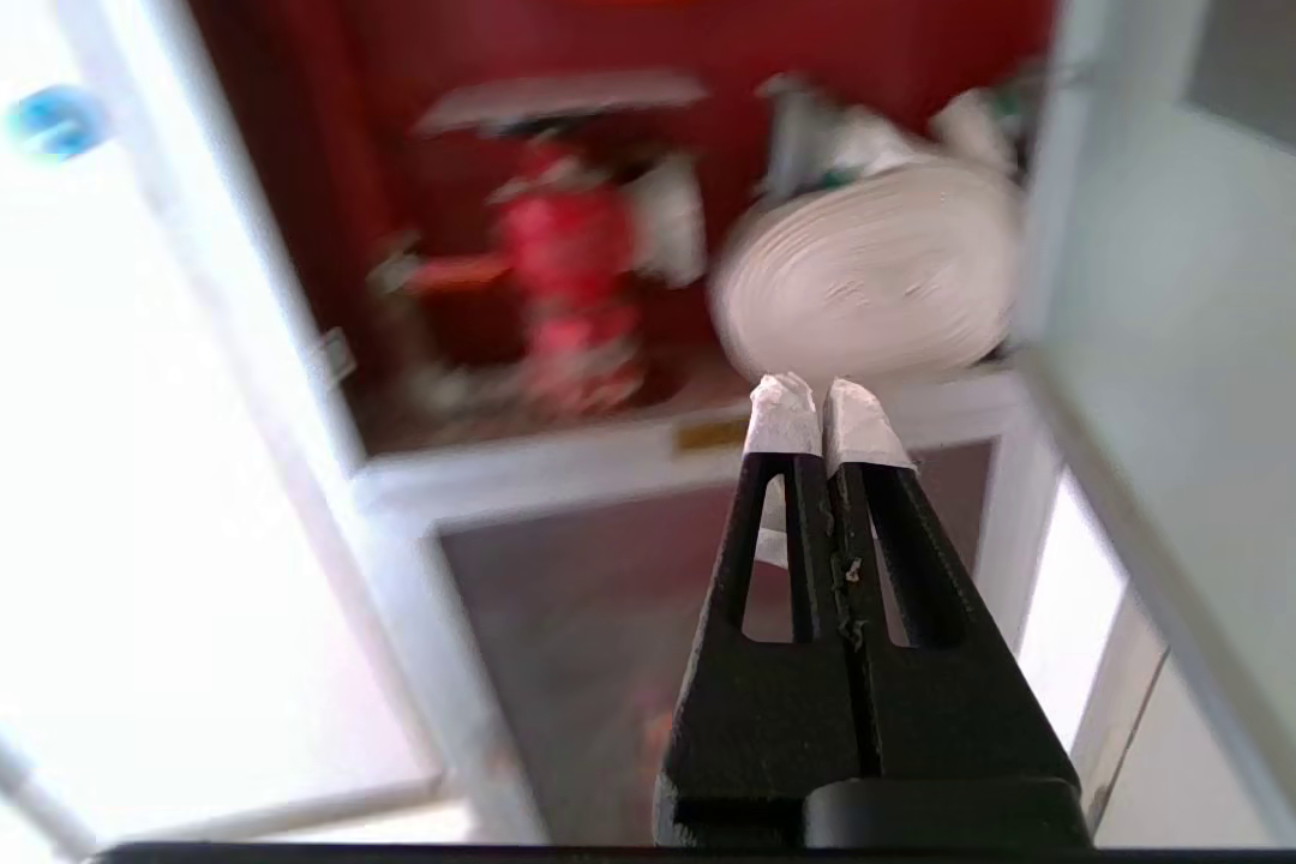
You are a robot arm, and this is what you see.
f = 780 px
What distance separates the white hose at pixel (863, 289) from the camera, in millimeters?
708 millimeters
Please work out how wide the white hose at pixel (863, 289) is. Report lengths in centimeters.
17.9 centimeters
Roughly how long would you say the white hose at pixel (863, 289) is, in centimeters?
27.7 centimeters
